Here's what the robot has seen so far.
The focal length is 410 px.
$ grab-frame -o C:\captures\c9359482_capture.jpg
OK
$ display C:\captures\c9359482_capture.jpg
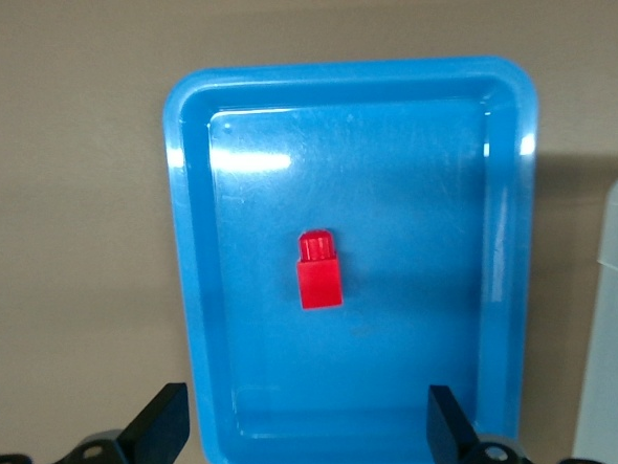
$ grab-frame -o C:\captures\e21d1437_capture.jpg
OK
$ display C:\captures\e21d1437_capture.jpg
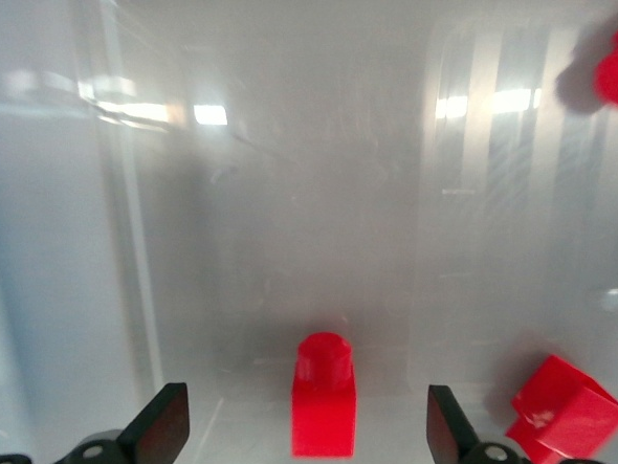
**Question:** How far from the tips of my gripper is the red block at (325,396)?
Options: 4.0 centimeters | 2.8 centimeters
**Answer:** 2.8 centimeters

